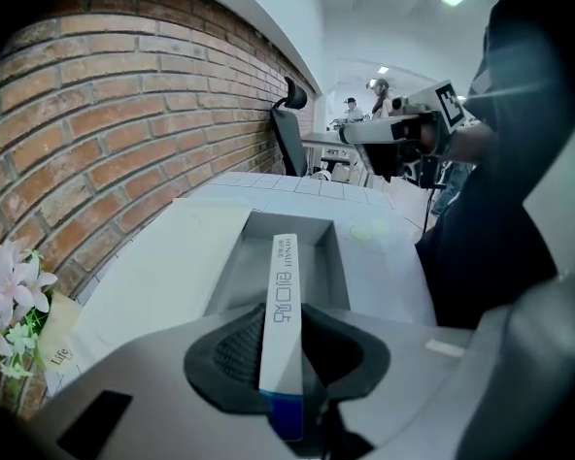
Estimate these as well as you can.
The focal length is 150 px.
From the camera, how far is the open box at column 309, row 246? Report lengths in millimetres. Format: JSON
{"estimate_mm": 239}
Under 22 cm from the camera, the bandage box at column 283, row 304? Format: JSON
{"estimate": true}
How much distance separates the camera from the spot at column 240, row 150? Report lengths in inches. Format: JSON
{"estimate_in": 24.1}
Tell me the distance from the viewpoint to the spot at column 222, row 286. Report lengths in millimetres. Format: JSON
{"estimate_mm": 162}
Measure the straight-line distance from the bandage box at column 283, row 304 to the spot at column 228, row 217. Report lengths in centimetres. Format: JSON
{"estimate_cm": 13.5}
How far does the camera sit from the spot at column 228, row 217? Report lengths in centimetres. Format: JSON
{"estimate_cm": 18.4}
